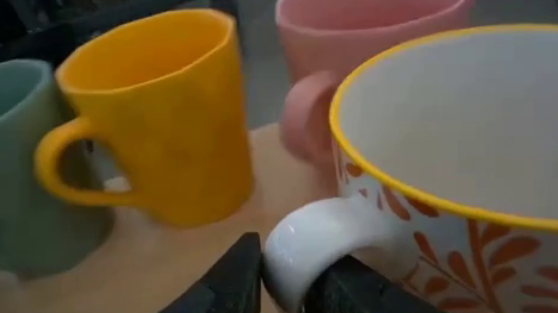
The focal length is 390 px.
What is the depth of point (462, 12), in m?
0.150
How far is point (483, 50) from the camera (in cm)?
11.7
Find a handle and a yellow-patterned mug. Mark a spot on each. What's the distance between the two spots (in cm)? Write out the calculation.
Handle: pixel (75, 131), depth ≈ 17.4 cm
Yellow-patterned mug: pixel (136, 101), depth ≈ 16.1 cm
Difference in the image plane ≈ 3.3 cm
Depth difference = 17.4 - 16.1 = 1.3 cm
Straight-line distance = √(difference in the image plane² + depth difference²) = √(3.3² + 1.3²) = 3.5 cm
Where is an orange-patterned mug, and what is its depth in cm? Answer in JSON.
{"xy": [478, 118], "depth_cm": 12.7}
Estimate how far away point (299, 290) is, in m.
0.087
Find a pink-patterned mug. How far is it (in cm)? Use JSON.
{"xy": [354, 11], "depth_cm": 21.1}
